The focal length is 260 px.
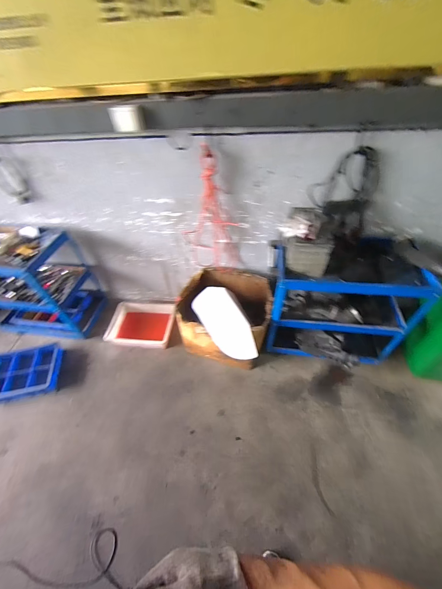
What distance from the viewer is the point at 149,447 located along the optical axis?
141.0 centimetres

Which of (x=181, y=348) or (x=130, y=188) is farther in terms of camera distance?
(x=181, y=348)

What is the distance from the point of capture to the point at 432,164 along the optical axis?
116.7 centimetres

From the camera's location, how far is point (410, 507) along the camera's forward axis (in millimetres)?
1245

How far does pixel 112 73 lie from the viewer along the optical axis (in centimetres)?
97.2

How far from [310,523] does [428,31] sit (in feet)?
6.28

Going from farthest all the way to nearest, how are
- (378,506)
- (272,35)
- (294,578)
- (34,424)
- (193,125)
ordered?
(34,424) → (378,506) → (193,125) → (272,35) → (294,578)

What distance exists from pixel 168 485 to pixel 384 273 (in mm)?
1486

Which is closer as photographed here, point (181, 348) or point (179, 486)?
point (179, 486)

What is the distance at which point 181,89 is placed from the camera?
100.9 cm

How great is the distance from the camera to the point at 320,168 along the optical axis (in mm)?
1157

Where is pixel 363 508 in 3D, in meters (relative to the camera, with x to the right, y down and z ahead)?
(0.674, 1.010, 1.228)

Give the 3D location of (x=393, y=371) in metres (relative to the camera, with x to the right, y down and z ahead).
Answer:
(1.092, 0.485, 1.641)

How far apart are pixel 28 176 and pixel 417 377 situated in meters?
2.48

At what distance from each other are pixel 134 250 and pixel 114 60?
3.213 feet

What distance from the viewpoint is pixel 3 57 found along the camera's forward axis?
38.89 inches

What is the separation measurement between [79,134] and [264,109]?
33.09 inches

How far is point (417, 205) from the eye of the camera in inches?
50.90

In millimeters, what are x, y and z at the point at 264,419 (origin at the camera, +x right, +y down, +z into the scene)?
(246, 704, 1465)

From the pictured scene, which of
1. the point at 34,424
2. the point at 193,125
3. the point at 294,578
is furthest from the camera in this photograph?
the point at 34,424

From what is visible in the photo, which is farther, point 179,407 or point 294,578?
point 179,407

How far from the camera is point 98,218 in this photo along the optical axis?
60.27 inches

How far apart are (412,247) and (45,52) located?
179.4 cm
